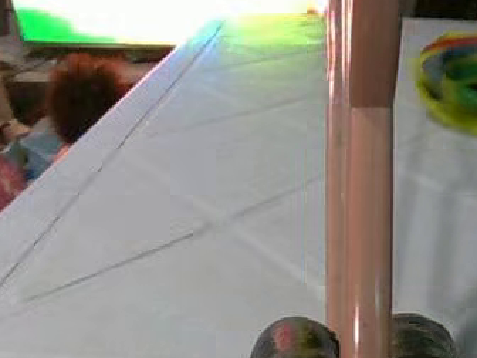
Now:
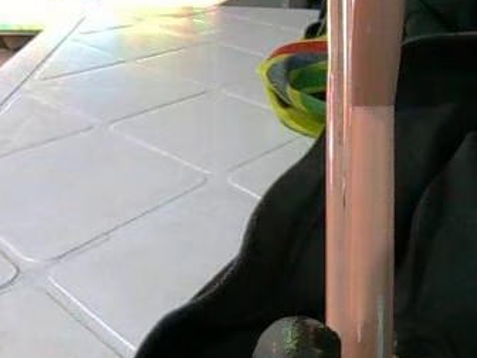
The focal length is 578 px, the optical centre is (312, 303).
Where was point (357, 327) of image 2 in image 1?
moved
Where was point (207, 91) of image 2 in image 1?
hidden
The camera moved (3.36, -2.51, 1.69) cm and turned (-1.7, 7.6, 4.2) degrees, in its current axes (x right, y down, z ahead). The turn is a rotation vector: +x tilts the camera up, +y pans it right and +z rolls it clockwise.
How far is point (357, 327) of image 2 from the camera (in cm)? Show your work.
Same point in image 1: it moved, so can't triangulate
Depth by eye ≈ 7.0 cm
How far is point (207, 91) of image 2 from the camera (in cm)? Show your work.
Same point in image 1: hidden, so can't triangulate
Depth by eye ≈ 42.3 cm
